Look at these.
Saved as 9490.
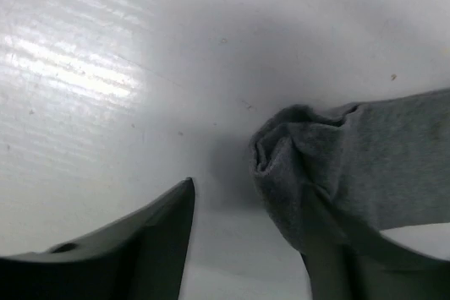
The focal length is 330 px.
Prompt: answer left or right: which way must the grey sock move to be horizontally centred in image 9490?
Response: Left.

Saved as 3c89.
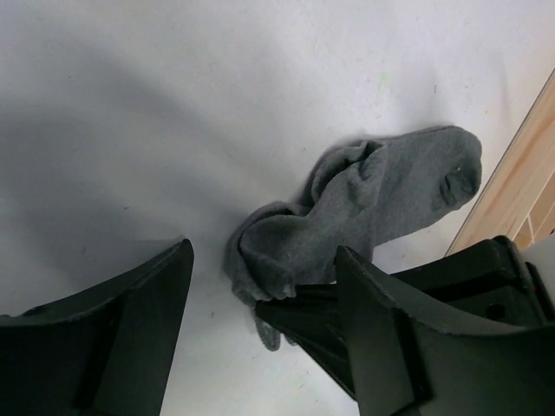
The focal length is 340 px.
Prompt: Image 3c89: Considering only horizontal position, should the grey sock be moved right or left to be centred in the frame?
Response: Left.

